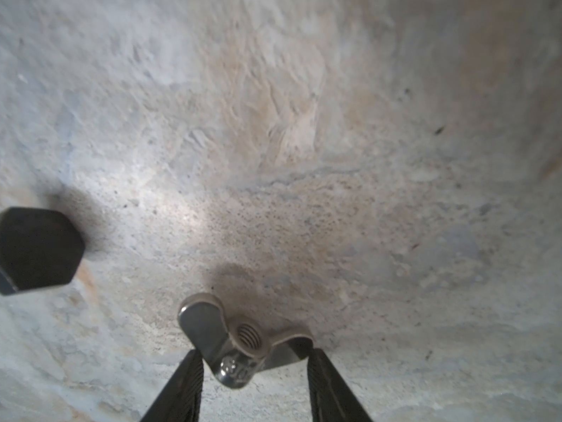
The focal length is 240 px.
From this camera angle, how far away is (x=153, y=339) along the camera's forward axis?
99mm

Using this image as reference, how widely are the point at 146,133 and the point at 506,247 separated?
125 mm

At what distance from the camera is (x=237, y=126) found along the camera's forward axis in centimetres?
7.3

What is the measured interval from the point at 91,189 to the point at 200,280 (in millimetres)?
49

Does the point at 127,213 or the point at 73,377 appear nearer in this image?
the point at 127,213

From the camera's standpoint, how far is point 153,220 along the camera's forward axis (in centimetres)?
8.1

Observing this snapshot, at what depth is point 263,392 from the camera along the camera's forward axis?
4.39 inches

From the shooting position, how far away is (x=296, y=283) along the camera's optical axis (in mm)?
92

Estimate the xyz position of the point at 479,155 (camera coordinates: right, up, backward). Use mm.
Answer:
(58, 15, -79)

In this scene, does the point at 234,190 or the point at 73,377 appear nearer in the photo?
the point at 234,190

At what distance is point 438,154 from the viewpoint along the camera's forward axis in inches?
3.10

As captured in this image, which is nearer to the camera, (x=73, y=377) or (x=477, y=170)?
(x=477, y=170)

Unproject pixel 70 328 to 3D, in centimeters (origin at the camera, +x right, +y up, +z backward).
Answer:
(-9.7, -5.0, -9.6)

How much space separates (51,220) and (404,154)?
11.6cm

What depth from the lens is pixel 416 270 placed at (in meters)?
0.09

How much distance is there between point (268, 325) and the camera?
0.10 metres

